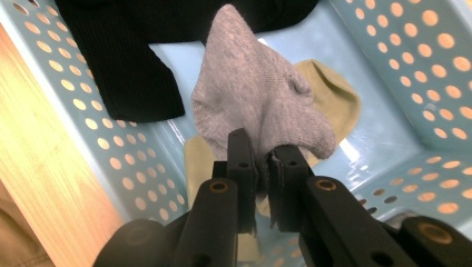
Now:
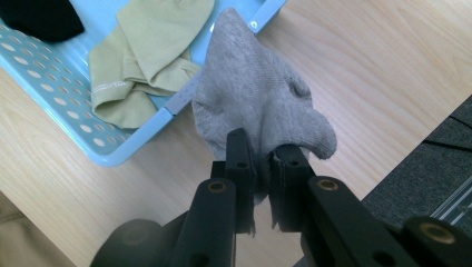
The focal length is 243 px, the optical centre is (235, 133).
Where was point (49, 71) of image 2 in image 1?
[149, 184]
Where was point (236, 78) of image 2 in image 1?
moved
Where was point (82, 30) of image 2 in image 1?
[183, 114]
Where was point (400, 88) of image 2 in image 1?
out of view
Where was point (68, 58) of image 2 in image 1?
[159, 142]
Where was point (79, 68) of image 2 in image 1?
[169, 156]
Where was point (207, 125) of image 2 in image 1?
moved
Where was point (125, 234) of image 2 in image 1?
on the gripper
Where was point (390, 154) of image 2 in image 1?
out of view
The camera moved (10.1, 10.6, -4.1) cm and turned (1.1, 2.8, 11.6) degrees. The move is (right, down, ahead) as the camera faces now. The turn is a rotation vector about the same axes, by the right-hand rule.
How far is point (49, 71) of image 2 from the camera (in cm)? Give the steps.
Same point in image 1: (149, 184)
Lens distortion: small
Corrected for the turn = (149, 184) rotated by (-1.1, -2.8, -11.6) degrees = (148, 208)
Parallax in y = 208 - 71 = 137 px
Pixels from centre = 208 - 133 = 75 px
Depth = (focal length * move down - pixels from centre * move ahead) / parallax = (243 * 10.6 - 75 * (-4.1)) / 137 = (2575.8 - (-307.5)) / 137 = 2883.3 / 137 = 21.0 cm
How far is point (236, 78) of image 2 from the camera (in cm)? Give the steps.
Same point in image 1: it moved, so can't triangulate
Depth by eye ~ 10.1 cm
